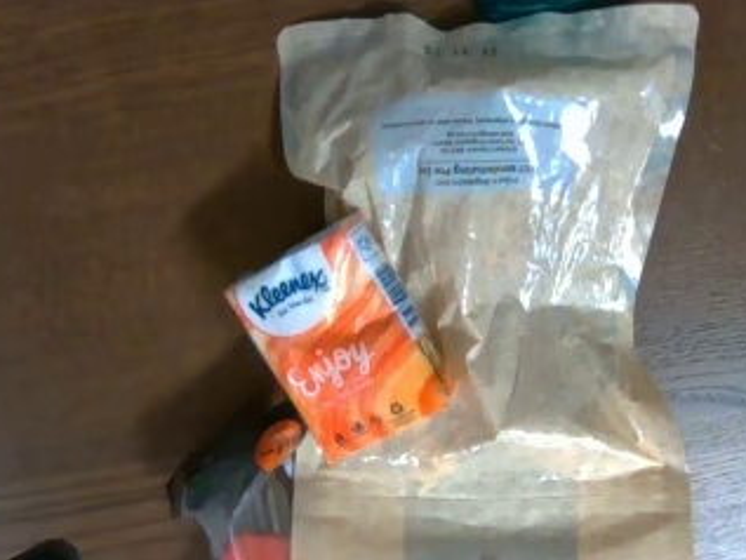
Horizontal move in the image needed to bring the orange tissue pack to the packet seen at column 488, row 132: right.
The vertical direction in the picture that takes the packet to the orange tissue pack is down.
